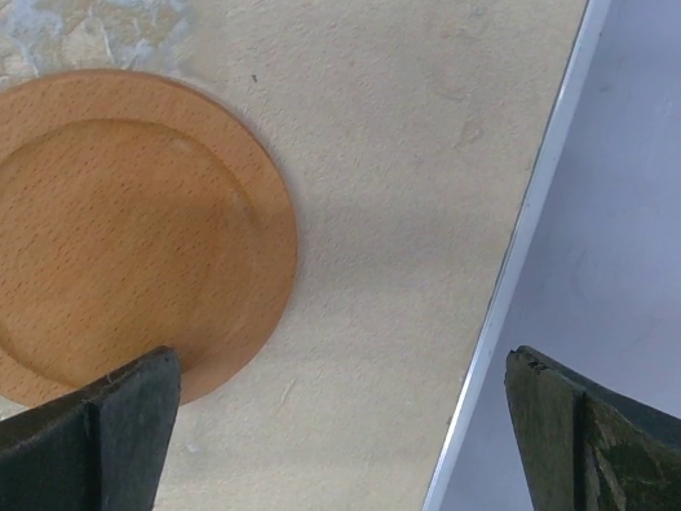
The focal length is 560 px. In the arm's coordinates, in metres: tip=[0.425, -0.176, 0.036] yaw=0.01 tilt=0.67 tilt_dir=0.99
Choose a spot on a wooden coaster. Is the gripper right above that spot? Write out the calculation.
Wooden coaster: at (101, 232)
Where the gripper would land: (303, 318)
Gap right in the picture ≈ -0.054 m
Gap up in the picture ≈ 0.035 m
Picture right, in the arm's axes = (cos(yaw), sin(yaw)) = (cos(0.01), sin(0.01)) = (1.000, 0.010)
Picture up, in the arm's axes = (-sin(yaw), cos(yaw)) = (-0.010, 1.000)
Move = gap right × picture right + gap up × picture up = -0.054 × (1.000, 0.010) + 0.035 × (-0.010, 1.000) = (-0.054, 0.034) m
Goal = tip + move = (0.425, -0.176) + (-0.054, 0.034) = (0.371, -0.142) m
Length of the move = √((-0.054)² + 0.034²) = 0.064 m
Lined up (within 0.02 m)? 0.064 ≥ 0.02, so no
